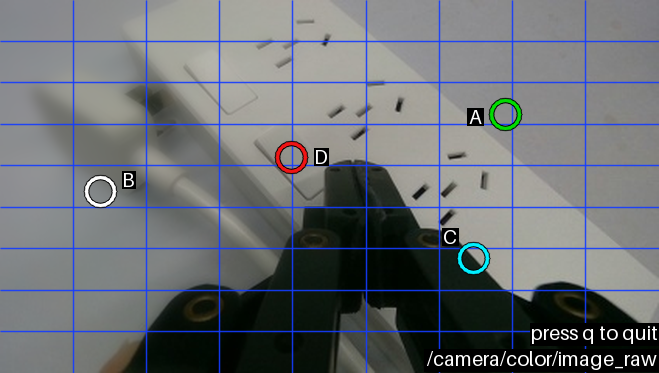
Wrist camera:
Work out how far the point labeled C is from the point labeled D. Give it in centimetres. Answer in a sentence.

I get 7 cm.

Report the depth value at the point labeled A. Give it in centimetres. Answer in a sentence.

I'd estimate 17 cm.

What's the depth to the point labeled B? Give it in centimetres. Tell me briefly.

Approximately 13 cm.

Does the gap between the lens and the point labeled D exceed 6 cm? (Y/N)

Y

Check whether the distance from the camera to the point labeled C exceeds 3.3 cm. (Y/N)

Y

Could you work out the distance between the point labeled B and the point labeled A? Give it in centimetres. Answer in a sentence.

The distance is about 19 cm.

